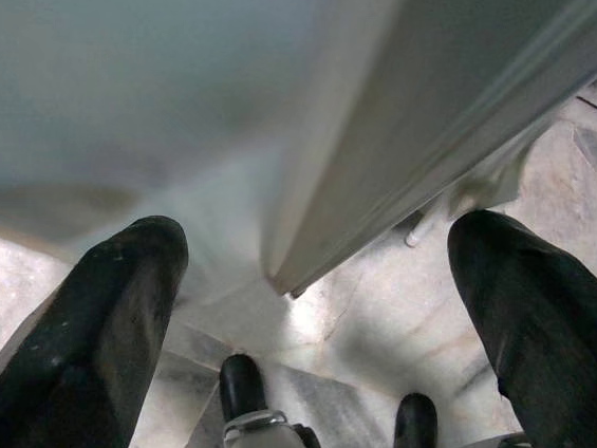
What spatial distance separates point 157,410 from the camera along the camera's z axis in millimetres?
639

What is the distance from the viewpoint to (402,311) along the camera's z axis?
28.00 inches

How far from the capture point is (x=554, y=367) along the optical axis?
0.067 m

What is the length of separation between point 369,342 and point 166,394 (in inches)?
12.61

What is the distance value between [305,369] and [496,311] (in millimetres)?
630

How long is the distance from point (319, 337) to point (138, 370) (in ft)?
2.091

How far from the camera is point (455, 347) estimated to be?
2.321 ft

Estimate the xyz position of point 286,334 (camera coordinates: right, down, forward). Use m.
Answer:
(-0.019, 0.173, 0.684)

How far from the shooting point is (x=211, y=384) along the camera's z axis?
2.149 ft

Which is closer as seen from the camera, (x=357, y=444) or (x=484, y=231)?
(x=484, y=231)

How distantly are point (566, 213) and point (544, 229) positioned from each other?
0.058 metres

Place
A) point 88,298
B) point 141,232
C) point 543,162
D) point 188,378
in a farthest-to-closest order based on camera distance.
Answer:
point 543,162, point 188,378, point 141,232, point 88,298

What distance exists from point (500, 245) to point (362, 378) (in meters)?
0.647

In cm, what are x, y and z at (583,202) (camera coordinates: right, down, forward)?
(52.8, -4.0, 80.2)

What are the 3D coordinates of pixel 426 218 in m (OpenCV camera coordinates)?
(0.210, -0.010, 0.713)

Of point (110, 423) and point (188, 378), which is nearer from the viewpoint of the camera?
point (110, 423)

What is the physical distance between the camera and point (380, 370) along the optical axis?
27.09 inches

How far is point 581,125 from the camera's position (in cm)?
83.5

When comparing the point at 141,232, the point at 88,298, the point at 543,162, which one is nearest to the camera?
the point at 88,298

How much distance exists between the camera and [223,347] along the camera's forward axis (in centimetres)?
66.8

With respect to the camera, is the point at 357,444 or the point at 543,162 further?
the point at 543,162

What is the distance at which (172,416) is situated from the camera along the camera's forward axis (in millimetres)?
639

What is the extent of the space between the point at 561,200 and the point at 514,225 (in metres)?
0.836
